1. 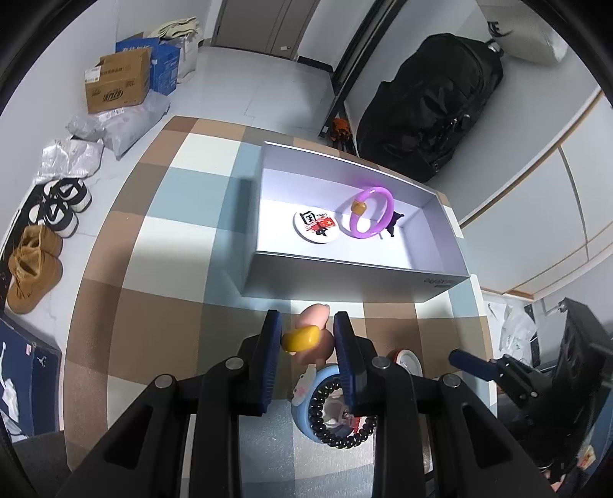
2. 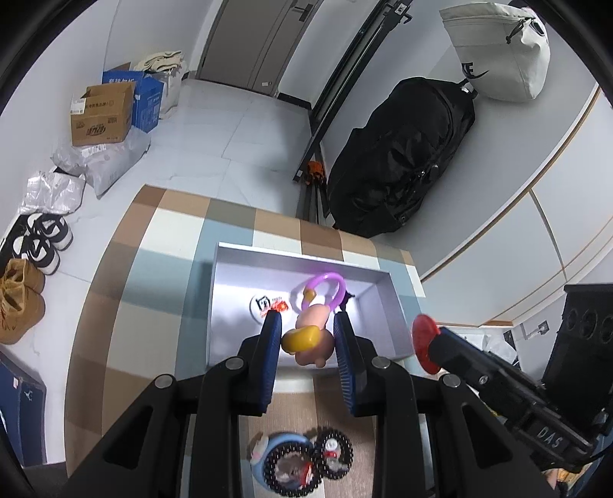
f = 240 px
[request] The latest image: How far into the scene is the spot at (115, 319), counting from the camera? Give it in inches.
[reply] 6.0
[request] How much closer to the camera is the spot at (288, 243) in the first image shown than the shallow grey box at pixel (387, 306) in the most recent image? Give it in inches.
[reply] 1.8
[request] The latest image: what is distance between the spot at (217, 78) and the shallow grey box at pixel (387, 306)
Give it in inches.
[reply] 98.5
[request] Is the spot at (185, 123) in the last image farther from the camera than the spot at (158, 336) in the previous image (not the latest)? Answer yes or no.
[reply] Yes.
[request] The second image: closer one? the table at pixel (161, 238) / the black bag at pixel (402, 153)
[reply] table
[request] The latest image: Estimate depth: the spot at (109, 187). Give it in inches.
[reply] 25.7
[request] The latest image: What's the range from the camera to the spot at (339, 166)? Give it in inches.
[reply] 23.9
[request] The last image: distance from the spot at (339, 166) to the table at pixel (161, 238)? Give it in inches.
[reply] 20.3
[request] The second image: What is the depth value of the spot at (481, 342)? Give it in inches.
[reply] 42.4
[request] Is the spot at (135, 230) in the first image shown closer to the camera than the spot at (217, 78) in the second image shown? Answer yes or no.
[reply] Yes.
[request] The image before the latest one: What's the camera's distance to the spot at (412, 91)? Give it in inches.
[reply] 14.3
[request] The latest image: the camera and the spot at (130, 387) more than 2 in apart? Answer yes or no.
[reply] Yes.
